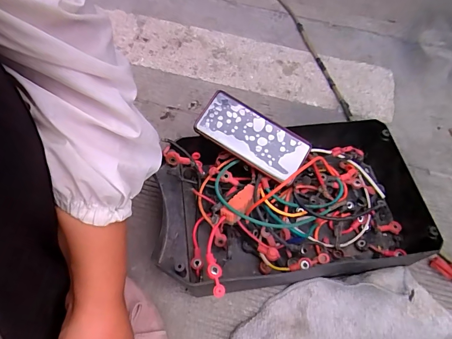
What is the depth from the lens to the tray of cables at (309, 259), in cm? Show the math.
Edge pixels: (156, 253), (432, 214)
Real span parallel to the image plane ≈ 41.0 cm
Apparent span = sqrt((432 - 156)^2 + (253 - 214)^2) = 279 px
Focal length ≈ 340 px
Depth = focal length * real span / apparent span = 340 * 41.0 / 279 = 50.0 cm
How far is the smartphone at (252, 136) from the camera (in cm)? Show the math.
Edge pixels: (205, 109), (300, 166)
Real span parallel to the image plane ≈ 16.5 cm
Apparent span = sqrt((300 - 205)^2 + (166 - 109)^2) = 111 px
Depth = focal length * real span / apparent span = 340 * 16.5 / 111 = 50.5 cm
